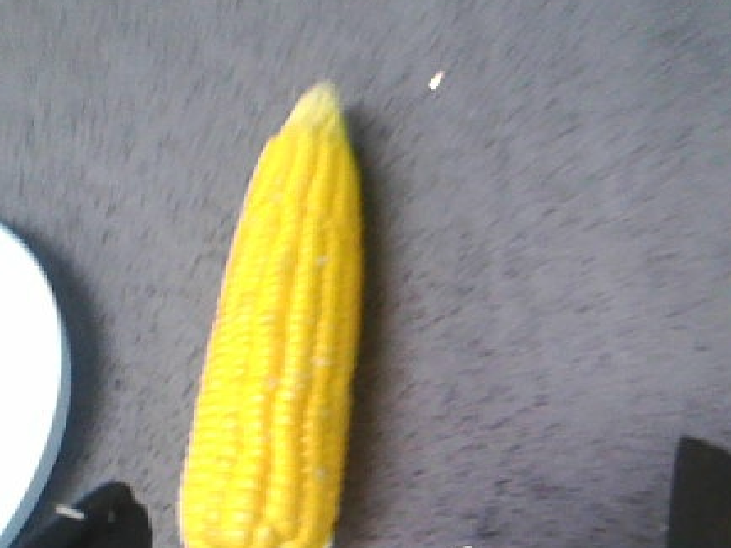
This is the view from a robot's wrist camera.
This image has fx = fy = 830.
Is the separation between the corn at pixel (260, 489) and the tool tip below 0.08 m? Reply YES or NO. NO.
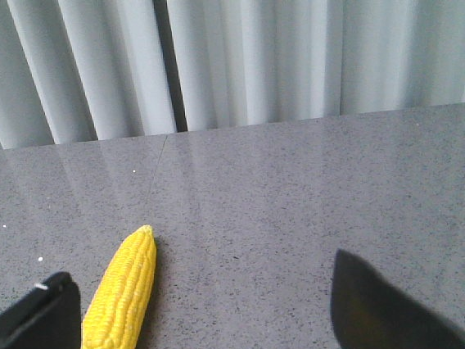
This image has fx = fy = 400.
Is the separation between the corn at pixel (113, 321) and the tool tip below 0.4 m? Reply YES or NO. YES.
